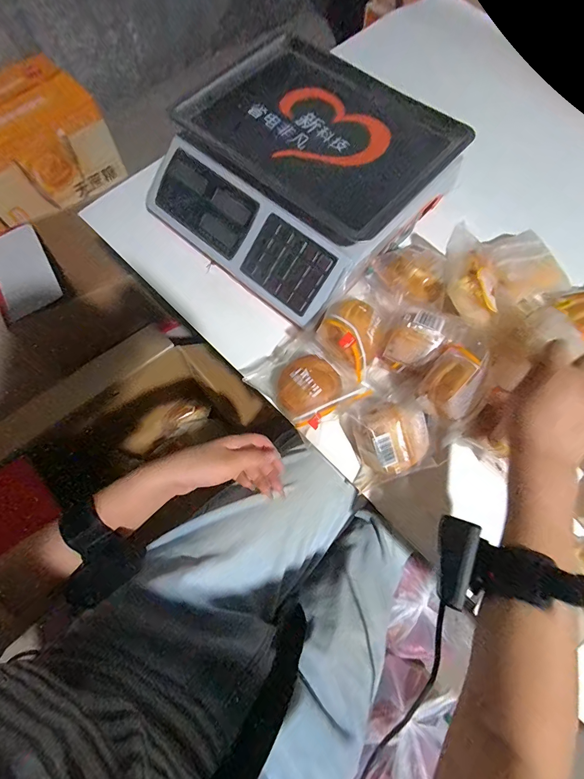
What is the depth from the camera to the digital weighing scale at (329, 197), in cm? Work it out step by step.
Edge pixels: (202, 88), (396, 237)
True size across the line of sight ≈ 34.7 cm
Size in the image = √((396 - 202)² + (237 - 88)²) = 245 px
Focal length ≈ 360 px
Distance from the camera = focal length · true size / size in the image = 360 · 34.7 / 245 = 51.0 cm
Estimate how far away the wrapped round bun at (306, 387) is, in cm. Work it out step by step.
Edge pixels: (287, 334), (359, 398)
True size across the line of sight ≈ 11.8 cm
Size in the image = √((359 - 287)² + (398 - 334)²) = 96 px
Distance from the camera = focal length · true size / size in the image = 360 · 11.8 / 96 = 44.2 cm
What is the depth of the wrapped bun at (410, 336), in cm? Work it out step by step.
Edge pixels: (385, 342), (445, 342)
True size across the line of sight ≈ 7.5 cm
Size in the image = 445 - 385 = 60 px
Distance from the camera = focal length · true size / size in the image = 360 · 7.5 / 60 = 45.0 cm
